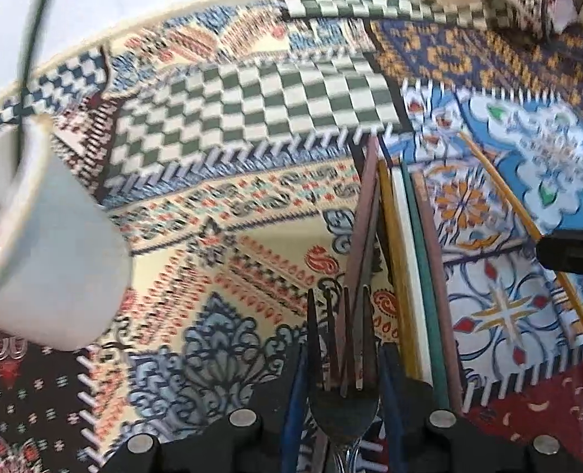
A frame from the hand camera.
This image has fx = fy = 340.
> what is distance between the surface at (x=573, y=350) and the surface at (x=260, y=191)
19.4 cm.
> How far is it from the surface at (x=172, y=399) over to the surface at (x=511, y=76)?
34.6 cm.
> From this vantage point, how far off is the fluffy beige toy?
Not visible.
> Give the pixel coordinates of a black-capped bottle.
Can't see any black-capped bottle.
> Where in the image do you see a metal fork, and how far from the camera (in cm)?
(x=344, y=411), 11.2 cm
